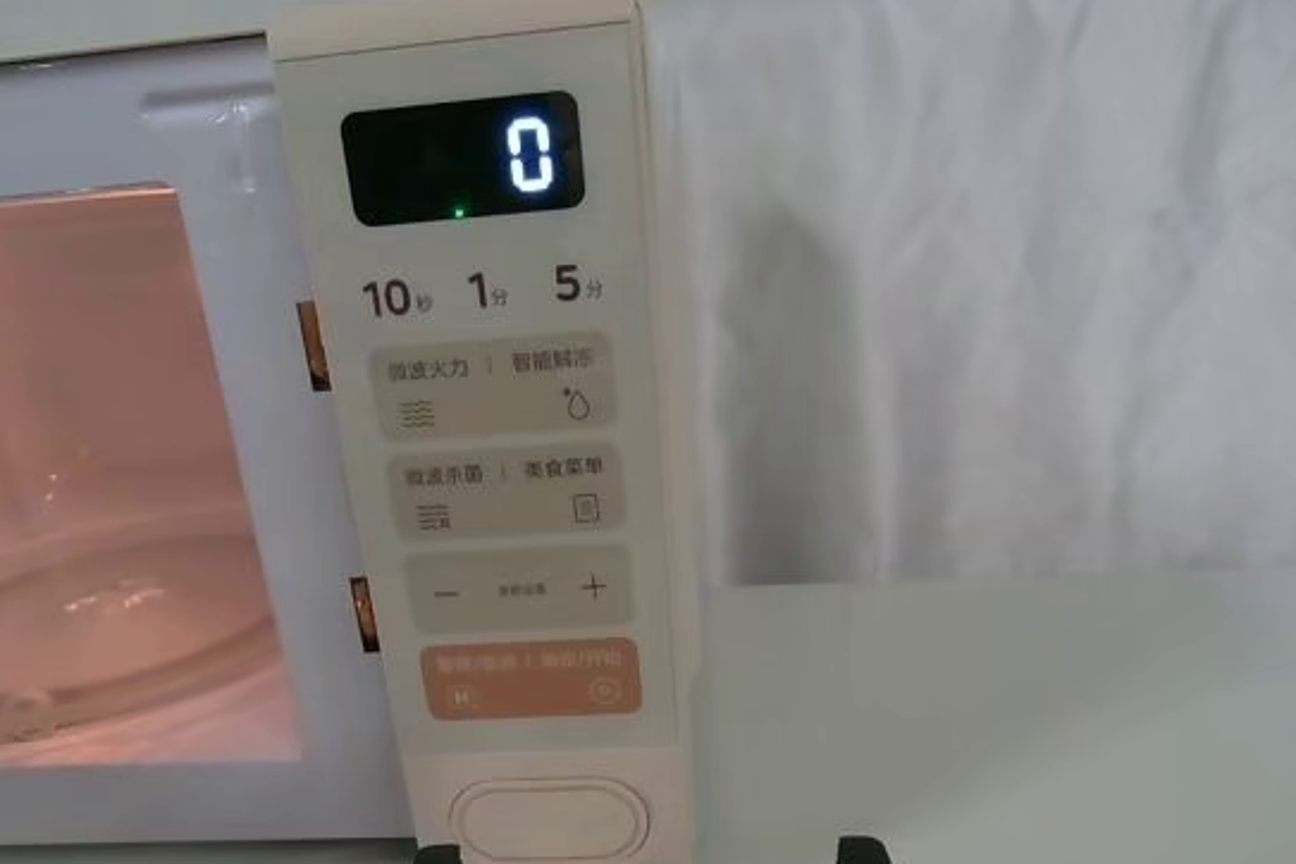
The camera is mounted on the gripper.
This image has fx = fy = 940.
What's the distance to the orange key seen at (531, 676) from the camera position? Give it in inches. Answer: 10.0in
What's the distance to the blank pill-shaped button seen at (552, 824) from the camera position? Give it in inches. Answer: 10.7in
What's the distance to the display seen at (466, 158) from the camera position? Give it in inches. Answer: 8.1in
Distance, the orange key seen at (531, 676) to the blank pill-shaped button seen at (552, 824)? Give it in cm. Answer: 4.9cm
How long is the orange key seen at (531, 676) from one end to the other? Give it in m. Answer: 0.059m
